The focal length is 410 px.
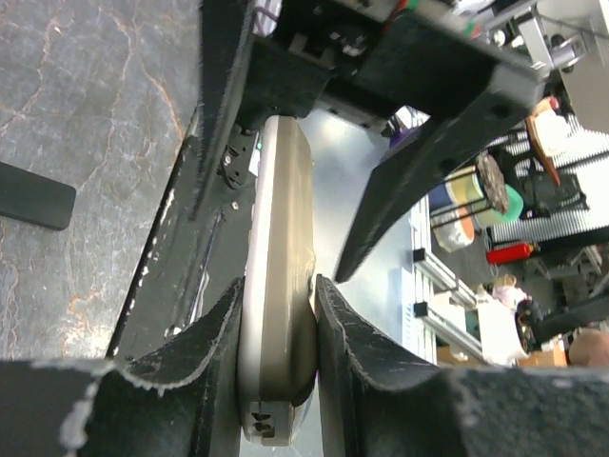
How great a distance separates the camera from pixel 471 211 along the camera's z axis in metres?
2.612

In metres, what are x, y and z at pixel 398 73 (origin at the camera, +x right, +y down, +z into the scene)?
(0.038, -0.064, 0.170)

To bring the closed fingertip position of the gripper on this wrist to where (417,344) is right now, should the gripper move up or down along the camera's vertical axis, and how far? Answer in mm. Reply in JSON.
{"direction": "down", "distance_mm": 185}

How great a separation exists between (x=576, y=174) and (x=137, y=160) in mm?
4312

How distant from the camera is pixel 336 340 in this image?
0.089m

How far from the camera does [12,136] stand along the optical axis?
31.5 cm

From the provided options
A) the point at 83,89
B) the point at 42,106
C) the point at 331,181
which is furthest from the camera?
the point at 331,181

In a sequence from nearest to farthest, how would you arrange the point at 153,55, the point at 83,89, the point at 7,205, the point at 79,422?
the point at 79,422, the point at 7,205, the point at 83,89, the point at 153,55

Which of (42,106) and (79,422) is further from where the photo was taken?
(42,106)

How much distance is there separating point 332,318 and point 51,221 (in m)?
0.294

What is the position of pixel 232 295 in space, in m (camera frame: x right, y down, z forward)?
(-0.021, 0.019, 0.118)

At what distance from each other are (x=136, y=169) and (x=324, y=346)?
36.2 cm

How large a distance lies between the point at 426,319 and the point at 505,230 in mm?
3917

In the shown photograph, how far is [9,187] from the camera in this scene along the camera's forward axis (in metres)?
0.292

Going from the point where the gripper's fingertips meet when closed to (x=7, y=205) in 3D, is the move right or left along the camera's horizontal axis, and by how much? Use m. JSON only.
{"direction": "left", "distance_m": 0.209}

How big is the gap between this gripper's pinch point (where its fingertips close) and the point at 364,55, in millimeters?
105

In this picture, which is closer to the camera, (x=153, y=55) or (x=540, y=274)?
(x=153, y=55)

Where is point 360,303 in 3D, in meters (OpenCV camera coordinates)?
(0.084, 0.114, 0.629)

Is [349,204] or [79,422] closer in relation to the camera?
[79,422]

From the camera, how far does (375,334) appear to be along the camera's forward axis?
0.092 meters

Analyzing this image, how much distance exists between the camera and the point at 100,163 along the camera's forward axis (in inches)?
14.42

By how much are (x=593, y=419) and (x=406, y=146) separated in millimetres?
176

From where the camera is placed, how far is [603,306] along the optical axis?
805mm

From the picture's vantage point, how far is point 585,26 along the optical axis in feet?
2.616

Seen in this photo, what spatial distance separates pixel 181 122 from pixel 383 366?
440 millimetres

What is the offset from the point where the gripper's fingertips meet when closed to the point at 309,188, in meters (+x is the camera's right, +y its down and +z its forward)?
(0.011, -0.035, 0.010)

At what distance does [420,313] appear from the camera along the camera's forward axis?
747 millimetres
